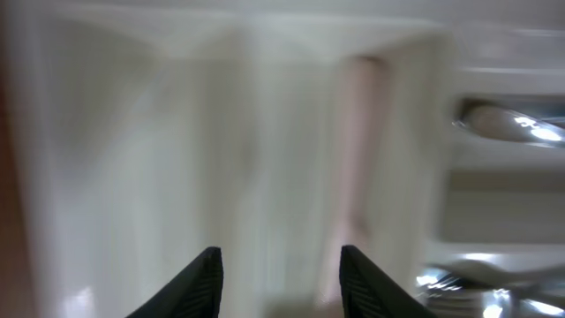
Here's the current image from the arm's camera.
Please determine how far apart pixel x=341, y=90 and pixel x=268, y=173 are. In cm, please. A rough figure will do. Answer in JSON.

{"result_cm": 6}

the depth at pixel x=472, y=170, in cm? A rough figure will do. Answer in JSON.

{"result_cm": 17}

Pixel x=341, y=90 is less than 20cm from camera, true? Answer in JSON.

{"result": true}

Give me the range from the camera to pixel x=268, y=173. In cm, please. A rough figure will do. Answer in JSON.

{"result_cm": 17}

